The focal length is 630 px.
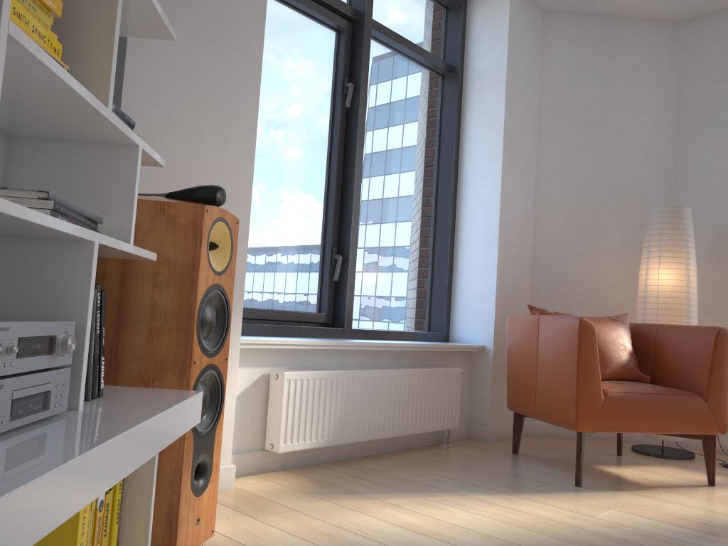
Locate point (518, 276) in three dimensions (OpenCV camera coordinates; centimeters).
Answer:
(104, 3, 423)

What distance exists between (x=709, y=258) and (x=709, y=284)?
17cm

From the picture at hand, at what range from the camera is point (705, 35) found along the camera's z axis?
4402 mm

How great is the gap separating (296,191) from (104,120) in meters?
2.14

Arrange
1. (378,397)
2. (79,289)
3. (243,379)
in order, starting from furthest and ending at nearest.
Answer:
(378,397) → (243,379) → (79,289)

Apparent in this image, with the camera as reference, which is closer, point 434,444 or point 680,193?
point 434,444

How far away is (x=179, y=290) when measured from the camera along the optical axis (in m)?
1.75

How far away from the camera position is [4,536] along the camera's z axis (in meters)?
0.68

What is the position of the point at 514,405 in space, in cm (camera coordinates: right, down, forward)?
(85, 75, 354)

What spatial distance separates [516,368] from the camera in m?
3.52

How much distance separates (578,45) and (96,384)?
13.8ft

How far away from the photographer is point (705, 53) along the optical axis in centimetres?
439

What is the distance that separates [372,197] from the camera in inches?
152

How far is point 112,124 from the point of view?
4.31 ft

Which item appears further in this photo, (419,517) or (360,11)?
(360,11)

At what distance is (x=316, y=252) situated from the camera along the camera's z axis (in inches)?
139

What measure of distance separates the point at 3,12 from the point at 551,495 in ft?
8.70

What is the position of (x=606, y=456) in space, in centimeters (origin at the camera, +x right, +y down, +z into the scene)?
(143, 109, 372)

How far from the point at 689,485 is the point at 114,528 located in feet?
9.28

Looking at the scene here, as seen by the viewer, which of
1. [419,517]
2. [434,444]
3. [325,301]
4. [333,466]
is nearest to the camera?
[419,517]

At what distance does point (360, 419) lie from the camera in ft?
10.4

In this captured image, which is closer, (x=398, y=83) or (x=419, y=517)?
(x=419, y=517)

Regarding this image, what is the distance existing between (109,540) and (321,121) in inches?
104
